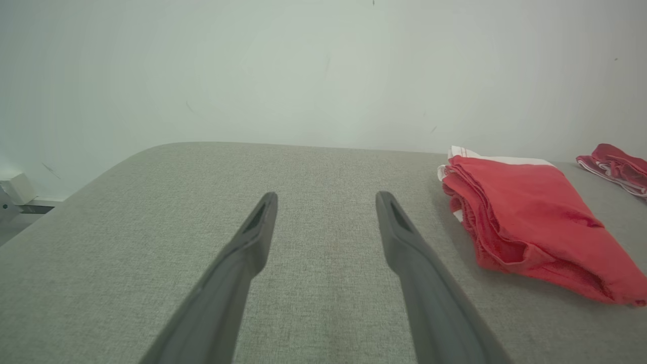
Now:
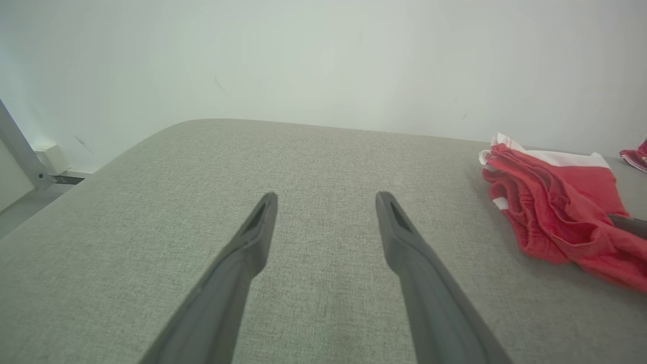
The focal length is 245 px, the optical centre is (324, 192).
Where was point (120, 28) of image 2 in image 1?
[88, 55]
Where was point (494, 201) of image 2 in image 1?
[454, 214]
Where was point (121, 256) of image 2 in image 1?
[84, 291]
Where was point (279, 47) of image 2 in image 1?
[250, 71]
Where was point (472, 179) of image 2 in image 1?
[434, 192]
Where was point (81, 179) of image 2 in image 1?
[50, 207]
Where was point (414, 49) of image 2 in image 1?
[379, 70]
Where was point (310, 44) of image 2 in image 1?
[280, 68]
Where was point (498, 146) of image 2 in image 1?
[453, 159]
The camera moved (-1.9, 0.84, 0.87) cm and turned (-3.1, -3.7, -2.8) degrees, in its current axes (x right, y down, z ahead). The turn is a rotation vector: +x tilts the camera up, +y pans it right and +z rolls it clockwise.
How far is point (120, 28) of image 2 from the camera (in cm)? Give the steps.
In image 1: (88, 55)
Lens distortion: too large to triangulate
Depth ≈ 50.2 cm
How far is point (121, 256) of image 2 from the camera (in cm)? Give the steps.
In image 1: (84, 291)
Lens distortion: too large to triangulate
Depth ≈ 19.7 cm
